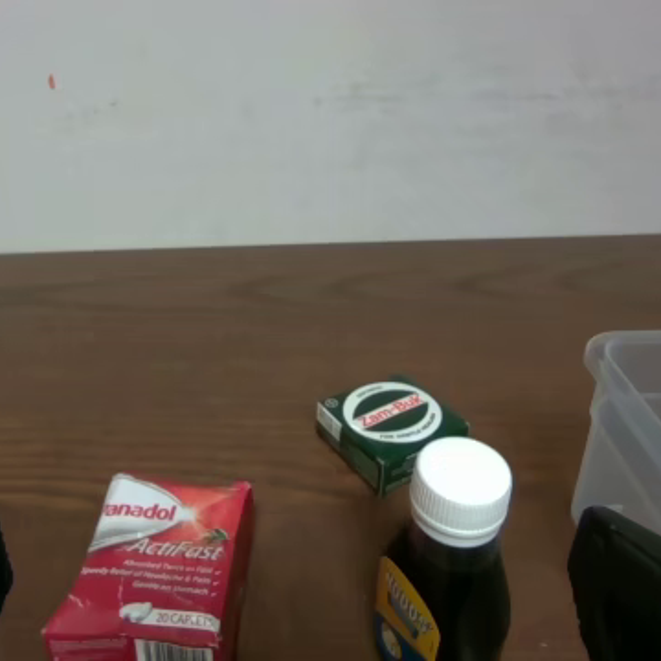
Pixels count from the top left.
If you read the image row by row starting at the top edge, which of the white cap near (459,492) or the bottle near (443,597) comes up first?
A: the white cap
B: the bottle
A

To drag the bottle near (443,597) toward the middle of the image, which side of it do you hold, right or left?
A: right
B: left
B

